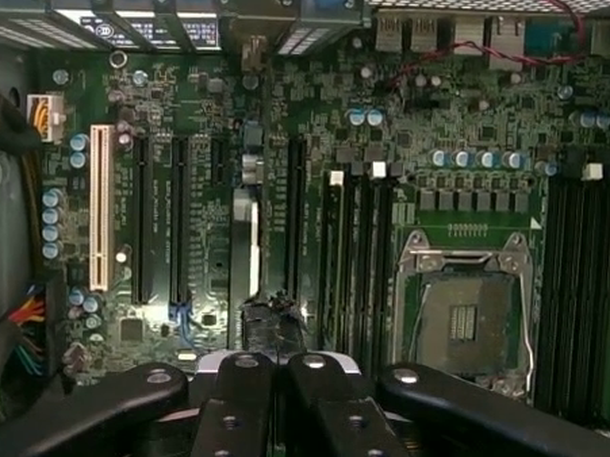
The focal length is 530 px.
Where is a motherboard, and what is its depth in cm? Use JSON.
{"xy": [360, 185], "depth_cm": 28.3}
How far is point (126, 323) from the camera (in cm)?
28.8
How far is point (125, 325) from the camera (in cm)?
28.8
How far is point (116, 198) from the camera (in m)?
0.28
